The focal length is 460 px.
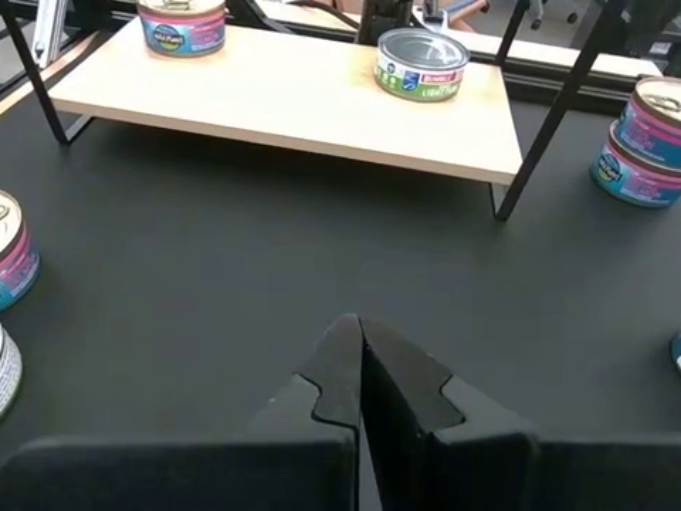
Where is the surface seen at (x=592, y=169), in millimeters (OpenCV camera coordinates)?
(242, -83, 457)

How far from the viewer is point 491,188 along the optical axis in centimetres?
42.1

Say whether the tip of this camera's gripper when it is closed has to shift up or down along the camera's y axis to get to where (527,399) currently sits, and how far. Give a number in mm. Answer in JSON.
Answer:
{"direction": "down", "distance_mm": 67}

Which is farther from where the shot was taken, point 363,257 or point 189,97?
point 189,97

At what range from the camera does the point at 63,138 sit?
396 millimetres

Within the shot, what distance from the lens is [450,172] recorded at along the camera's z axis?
36.6 centimetres

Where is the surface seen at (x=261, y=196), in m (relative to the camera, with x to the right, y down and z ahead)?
(-0.066, -0.049, 0.384)

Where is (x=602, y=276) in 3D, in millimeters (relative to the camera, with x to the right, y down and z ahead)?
(200, 16, 363)

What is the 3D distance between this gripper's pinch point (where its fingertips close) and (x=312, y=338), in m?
0.19

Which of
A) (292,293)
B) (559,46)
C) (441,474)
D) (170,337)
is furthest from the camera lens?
(559,46)

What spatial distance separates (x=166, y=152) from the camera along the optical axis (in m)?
0.41

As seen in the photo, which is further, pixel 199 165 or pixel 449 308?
pixel 199 165

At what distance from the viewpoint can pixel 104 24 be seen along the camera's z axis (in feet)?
1.84

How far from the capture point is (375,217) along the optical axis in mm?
381

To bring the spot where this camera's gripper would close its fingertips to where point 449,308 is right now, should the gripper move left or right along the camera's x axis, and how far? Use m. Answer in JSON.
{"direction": "right", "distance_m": 0.070}

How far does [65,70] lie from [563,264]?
0.54 m

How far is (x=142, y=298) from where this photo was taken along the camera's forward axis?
0.30 m

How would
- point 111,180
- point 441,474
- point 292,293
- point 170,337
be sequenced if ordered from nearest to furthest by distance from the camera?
point 441,474
point 170,337
point 292,293
point 111,180

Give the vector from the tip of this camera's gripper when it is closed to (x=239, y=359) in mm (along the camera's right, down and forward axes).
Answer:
(-67, 44, 168)

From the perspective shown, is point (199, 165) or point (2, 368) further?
point (199, 165)

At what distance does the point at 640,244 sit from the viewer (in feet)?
1.29

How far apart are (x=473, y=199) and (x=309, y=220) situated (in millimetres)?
148

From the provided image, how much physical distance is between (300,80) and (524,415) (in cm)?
33.4

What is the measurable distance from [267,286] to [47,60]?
40.2cm

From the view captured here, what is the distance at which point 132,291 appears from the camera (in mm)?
302

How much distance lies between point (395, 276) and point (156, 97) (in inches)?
9.85

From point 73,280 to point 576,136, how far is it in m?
0.50
